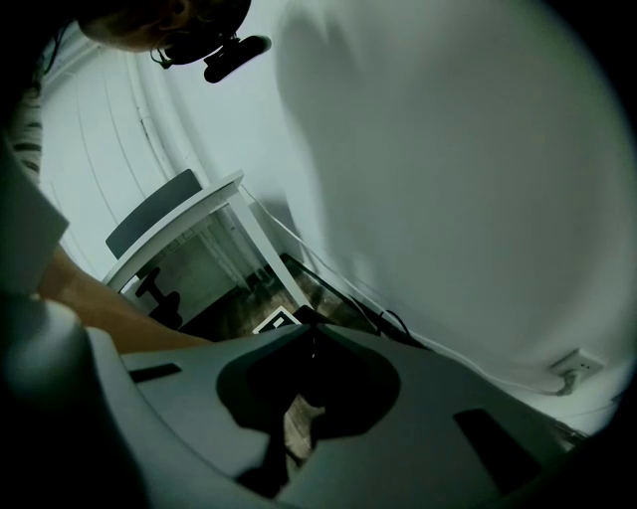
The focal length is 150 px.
Operator: Tell me how far into the scene the white table seen at (204,213) sits, measured from the camera. Report lengths in centimeters. Answer in JSON.
Robot: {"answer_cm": 41.0}
Operator: Tell me how far into the scene pixel (316,256) sits, measured from the camera. Report lengths in centimeters. Answer in JSON.
Robot: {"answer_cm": 76.3}
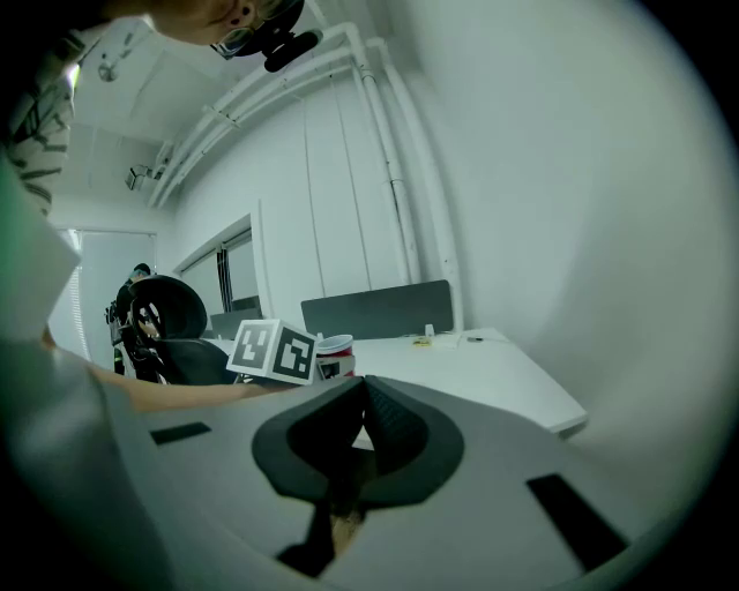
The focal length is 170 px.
Operator: Tell me how far into the scene the cups seen at (333,351) sits, measured from the camera. Report lengths in centimeters. Answer in JSON.
Robot: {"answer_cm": 31.3}
Operator: Tell me how far into the scene pixel (372,184) sits, measured from the camera. Report lengths in centimeters. Answer in JSON.
Robot: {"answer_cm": 93.7}
